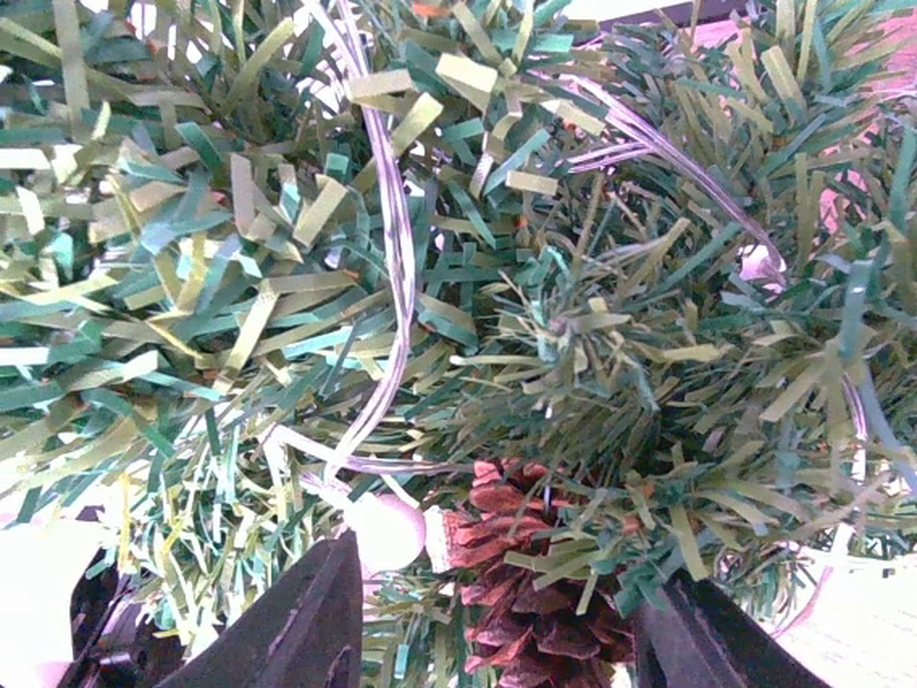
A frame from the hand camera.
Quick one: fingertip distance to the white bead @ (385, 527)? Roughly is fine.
4 cm
